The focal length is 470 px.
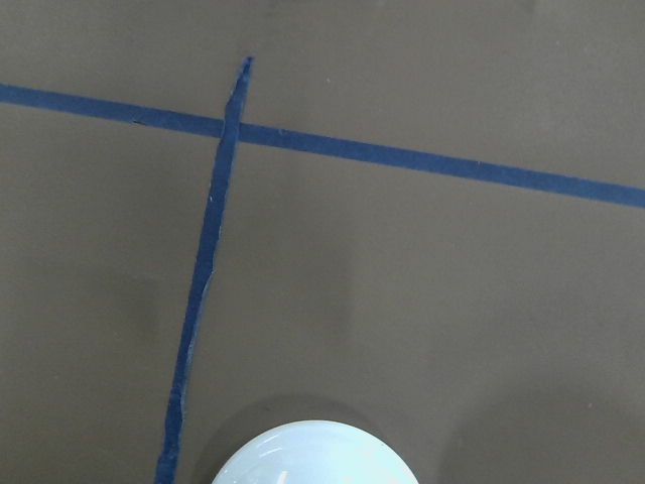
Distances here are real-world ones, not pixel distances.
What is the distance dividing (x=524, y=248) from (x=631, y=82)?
4.08 inches

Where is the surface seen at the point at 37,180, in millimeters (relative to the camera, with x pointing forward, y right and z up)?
(234, -142, 32)

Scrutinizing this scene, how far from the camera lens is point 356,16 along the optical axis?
0.241m

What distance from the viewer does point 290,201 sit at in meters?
0.233

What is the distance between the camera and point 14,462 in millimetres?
224

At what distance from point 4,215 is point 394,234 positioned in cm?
19.4

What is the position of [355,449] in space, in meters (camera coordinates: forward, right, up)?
(0.220, 0.015, -0.096)

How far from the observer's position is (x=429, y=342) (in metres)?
0.229

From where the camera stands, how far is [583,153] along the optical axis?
23.6 centimetres

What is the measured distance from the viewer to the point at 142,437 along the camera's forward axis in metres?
0.225

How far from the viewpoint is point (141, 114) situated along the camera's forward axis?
236 mm

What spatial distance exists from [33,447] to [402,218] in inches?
8.29

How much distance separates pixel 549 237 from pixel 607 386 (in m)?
0.078

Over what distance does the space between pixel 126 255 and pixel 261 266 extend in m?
0.067

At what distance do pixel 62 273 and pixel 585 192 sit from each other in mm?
263

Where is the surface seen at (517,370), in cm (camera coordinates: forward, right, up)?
(22.8, 9.5, -6.1)

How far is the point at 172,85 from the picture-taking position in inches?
9.34

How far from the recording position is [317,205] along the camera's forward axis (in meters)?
0.233
